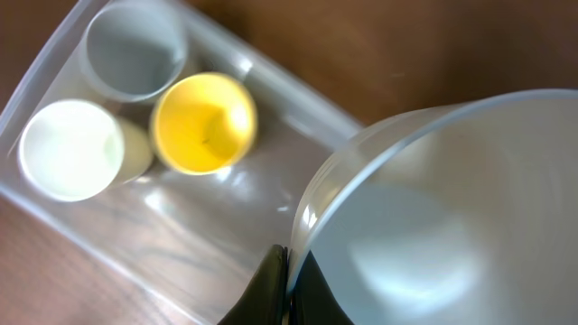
**Question:** From the viewpoint of this shot, is point (x=48, y=48) under 19 in away? Format: JSON
**Answer:** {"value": true}

**Question:** So which is further, point (x=104, y=70) or point (x=99, y=298)? Format: JSON
**Answer:** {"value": "point (x=99, y=298)"}

**Question:** How far is point (x=221, y=311) from where the picture was taken (inches)? Format: JSON
**Answer:** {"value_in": 12.3}

**Question:** What distance is point (x=370, y=69) from the camera at (inches)? Format: JSON
**Answer:** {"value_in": 12.3}

